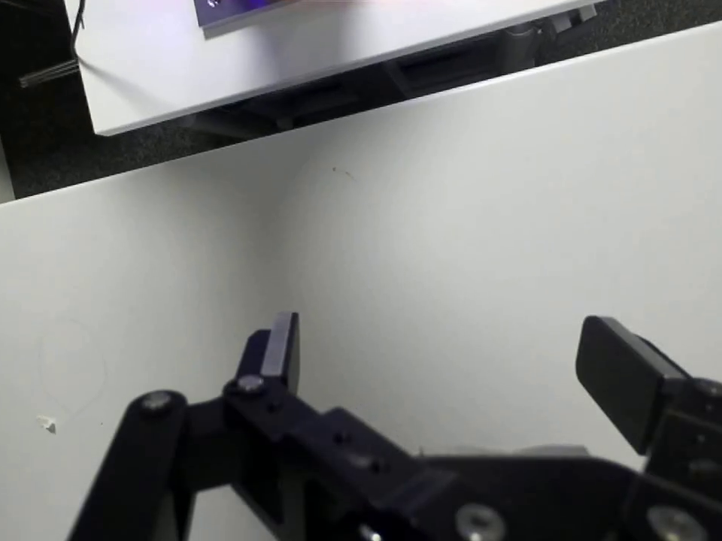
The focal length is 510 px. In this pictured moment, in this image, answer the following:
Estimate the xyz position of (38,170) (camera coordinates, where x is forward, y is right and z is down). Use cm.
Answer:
(151.8, -98.1, -30.3)

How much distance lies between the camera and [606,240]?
0.378 metres

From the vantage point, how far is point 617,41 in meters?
1.131

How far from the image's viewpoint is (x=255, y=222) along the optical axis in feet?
1.426

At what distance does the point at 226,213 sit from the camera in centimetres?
43.9

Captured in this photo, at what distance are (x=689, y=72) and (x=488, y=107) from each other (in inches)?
5.06

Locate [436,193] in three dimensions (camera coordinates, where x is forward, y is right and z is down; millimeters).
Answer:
(399, 57, -59)

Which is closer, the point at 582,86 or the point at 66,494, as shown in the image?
the point at 582,86

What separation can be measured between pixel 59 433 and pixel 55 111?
1306 mm

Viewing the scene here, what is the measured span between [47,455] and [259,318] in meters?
0.290

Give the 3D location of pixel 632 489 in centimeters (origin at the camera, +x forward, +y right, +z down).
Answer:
(7.9, 4.0, 3.3)

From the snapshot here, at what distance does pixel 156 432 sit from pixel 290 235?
33.9cm

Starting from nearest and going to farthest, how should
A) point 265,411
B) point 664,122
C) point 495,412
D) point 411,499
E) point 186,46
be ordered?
point 411,499, point 265,411, point 664,122, point 495,412, point 186,46

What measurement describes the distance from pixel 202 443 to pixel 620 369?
108mm

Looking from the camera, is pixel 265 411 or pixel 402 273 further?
pixel 402 273

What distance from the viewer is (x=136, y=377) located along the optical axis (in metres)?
0.482

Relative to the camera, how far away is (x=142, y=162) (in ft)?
4.697

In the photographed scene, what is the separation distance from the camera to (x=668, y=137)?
0.361 metres

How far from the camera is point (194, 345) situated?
0.464 m

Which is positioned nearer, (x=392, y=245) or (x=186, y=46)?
(x=392, y=245)

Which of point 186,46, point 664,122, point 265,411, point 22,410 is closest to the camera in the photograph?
point 265,411

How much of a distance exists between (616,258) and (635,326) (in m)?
0.052

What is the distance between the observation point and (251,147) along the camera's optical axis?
1.398 feet
